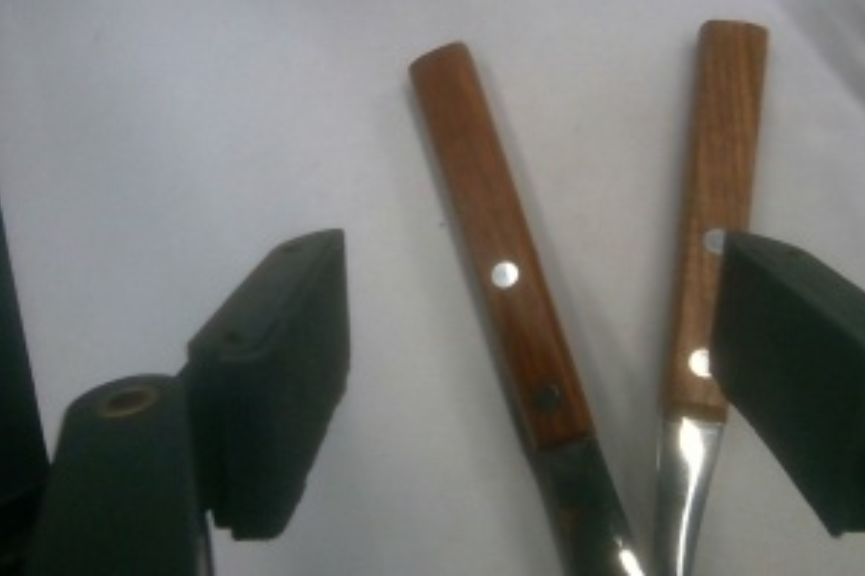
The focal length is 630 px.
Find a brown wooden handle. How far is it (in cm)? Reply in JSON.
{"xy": [554, 409], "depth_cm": 12.6}
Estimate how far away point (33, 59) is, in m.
0.176
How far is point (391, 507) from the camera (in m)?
0.133
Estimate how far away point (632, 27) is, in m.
0.168
